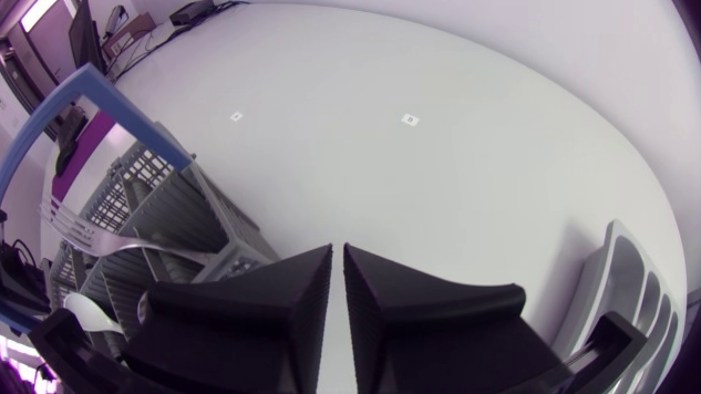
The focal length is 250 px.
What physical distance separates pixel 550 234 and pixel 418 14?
45.8 centimetres

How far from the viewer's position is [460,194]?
232 mm

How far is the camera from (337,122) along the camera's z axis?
28.9 centimetres

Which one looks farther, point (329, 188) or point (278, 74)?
point (278, 74)

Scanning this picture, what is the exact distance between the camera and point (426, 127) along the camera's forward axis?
0.895 ft

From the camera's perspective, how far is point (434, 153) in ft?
0.841

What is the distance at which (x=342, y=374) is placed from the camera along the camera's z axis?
6.66 inches

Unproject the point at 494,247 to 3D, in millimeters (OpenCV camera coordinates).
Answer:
(134, 48, 204)

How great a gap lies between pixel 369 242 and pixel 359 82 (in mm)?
221

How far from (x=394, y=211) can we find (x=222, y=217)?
15.9 centimetres

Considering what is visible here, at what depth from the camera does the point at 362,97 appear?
1.000 ft

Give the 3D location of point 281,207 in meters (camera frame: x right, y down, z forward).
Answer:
(-0.068, 0.011, 0.244)

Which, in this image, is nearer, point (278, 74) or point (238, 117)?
point (238, 117)

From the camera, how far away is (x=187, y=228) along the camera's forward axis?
155 millimetres

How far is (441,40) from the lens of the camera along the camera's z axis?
363 millimetres

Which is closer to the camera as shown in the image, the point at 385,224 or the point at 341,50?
the point at 385,224

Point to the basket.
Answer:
(119,208)

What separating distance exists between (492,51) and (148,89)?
29.53 inches
